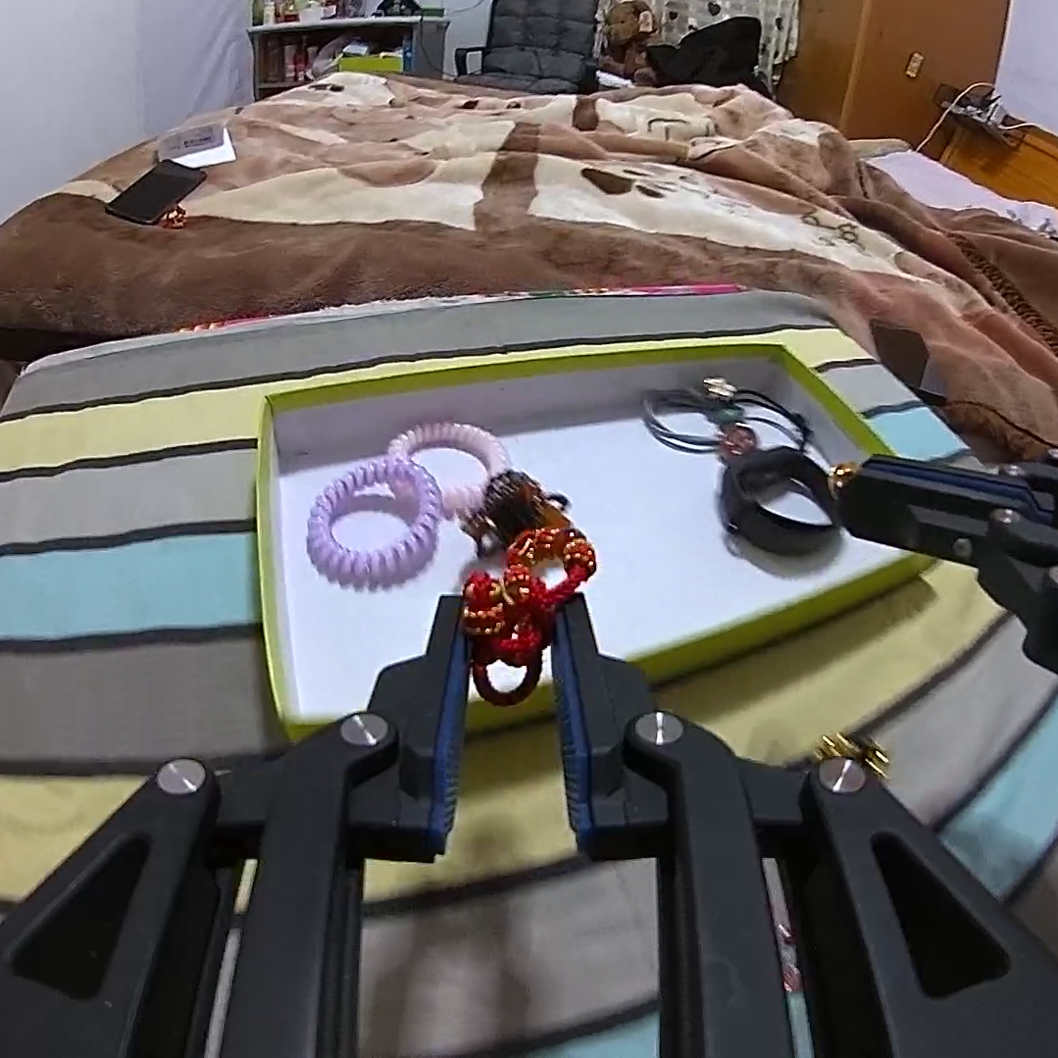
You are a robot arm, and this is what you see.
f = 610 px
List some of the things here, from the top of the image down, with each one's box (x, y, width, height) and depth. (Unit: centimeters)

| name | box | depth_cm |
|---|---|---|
| black smartphone | [106, 160, 101, 66] | 62.7 |
| green and white tray | [257, 336, 670, 398] | 22.4 |
| black cord bracelet | [642, 389, 170, 64] | 30.7 |
| pink spiral hair tie | [387, 422, 124, 95] | 24.9 |
| black wristband | [719, 447, 119, 109] | 25.8 |
| purple spiral hair tie | [307, 457, 137, 130] | 21.8 |
| brown hair clip | [462, 471, 112, 85] | 22.4 |

